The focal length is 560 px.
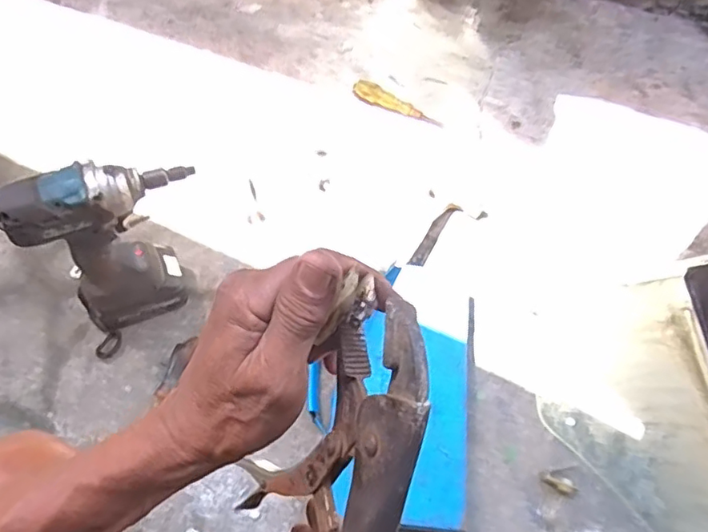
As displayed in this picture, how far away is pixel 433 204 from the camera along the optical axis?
80.6 centimetres

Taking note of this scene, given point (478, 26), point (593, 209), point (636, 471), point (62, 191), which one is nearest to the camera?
point (62, 191)

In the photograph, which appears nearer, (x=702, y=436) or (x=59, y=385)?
(x=702, y=436)

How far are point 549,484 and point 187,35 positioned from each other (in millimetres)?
886

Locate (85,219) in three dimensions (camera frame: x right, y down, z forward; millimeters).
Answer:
(-252, -43, 530)

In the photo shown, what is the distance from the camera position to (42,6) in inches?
38.51

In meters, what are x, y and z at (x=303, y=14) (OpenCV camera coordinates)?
(-0.090, -0.447, 1.001)

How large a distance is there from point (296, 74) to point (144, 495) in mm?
782

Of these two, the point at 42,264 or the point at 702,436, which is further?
the point at 42,264

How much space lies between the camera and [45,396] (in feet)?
2.201

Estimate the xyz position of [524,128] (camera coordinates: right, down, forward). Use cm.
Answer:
(26.8, -21.6, 88.7)

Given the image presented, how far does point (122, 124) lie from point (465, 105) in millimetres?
551

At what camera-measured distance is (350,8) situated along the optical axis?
1018mm

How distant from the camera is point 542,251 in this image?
769 millimetres

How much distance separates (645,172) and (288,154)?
1.775 ft

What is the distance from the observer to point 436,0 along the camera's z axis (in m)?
1.029

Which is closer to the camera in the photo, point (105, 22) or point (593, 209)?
point (593, 209)

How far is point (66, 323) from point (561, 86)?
82.8 cm

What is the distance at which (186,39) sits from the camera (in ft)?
3.180

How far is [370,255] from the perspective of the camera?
0.784 meters

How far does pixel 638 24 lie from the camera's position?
100.2cm

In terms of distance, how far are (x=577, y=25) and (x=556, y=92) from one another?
176 mm

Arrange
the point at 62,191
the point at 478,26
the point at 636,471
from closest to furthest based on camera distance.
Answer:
the point at 62,191, the point at 636,471, the point at 478,26
